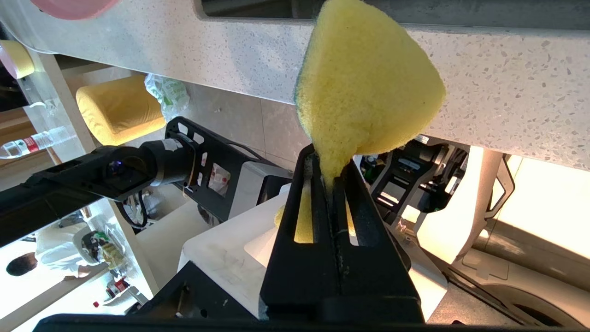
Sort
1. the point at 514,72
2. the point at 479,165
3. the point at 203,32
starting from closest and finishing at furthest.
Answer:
the point at 514,72 → the point at 203,32 → the point at 479,165

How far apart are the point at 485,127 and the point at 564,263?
1139 millimetres

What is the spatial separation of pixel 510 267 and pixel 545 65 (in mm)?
1152

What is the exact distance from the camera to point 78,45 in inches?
27.15

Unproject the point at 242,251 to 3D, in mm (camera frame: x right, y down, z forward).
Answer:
(-55, 87, 308)

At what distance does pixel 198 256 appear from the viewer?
0.931ft

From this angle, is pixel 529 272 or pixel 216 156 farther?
pixel 529 272

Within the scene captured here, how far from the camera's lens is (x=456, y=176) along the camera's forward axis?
98.9 cm

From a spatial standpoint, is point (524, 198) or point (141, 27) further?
point (524, 198)

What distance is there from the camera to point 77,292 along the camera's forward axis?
113.85 inches

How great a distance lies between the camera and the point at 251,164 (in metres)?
0.520

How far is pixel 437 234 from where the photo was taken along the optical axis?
1056mm

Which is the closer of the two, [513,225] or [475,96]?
[475,96]

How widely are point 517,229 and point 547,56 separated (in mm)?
1098

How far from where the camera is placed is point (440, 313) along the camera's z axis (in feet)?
1.272

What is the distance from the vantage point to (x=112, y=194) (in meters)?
0.471

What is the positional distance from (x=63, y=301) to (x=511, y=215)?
11.920 ft

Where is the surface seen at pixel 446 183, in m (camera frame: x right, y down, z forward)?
(0.521, 0.055, 1.021)

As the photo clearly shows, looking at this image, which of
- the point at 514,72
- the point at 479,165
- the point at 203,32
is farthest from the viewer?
the point at 479,165

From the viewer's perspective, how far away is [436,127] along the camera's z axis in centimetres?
30.1

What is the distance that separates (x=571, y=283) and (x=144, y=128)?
7.677 feet

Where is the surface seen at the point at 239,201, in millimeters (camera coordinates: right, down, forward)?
(-102, 62, 543)

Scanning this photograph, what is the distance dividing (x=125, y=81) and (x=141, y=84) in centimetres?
9.9
